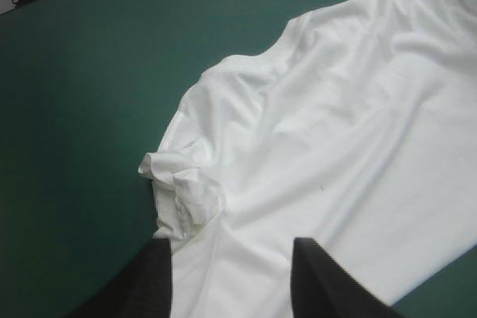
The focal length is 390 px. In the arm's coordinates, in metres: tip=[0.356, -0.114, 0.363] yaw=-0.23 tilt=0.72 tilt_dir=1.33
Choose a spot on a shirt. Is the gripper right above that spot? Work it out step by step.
Shirt: at (330, 149)
Spot straight below the gripper: (233, 294)
Offset right in the picture ≈ 0.111 m
Offset up in the picture ≈ 0.148 m
Picture right, in the arm's axes = (cos(yaw), sin(yaw)) = (cos(-0.23), sin(-0.23)) = (0.974, -0.228)
Picture up, in the arm's axes = (-sin(yaw), cos(yaw)) = (0.228, 0.974)
Move = offset right × picture right + offset up × picture up = 0.111 × (0.974, -0.228) + 0.148 × (0.228, 0.974) = (0.142, 0.119) m
New position = tip + move = (0.356, -0.114) + (0.142, 0.119) = (0.498, 0.005) m
Length of the move = √(0.142² + 0.119²) = 0.185 m
Lined up (within 0.02 m)? 0.185 ≥ 0.02, so no
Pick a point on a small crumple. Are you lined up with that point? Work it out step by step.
Small crumple: at (182, 193)
Spot straight below the gripper: (233, 294)
Offset right in the picture ≈ -0.042 m
Offset up in the picture ≈ 0.085 m
Picture right, in the arm's axes = (cos(yaw), sin(yaw)) = (cos(-0.23), sin(-0.23)) = (0.974, -0.228)
Picture up, in the arm's axes = (-sin(yaw), cos(yaw)) = (0.228, 0.974)
Move = offset right × picture right + offset up × picture up = -0.042 × (0.974, -0.228) + 0.085 × (0.228, 0.974) = (-0.022, 0.092) m
New position = tip + move = (0.356, -0.114) + (-0.022, 0.092) = (0.334, -0.022) m
Length of the move = √((-0.022)² + 0.092²) = 0.095 m
Lined up (within 0.02 m)? 0.095 ≥ 0.02, so no
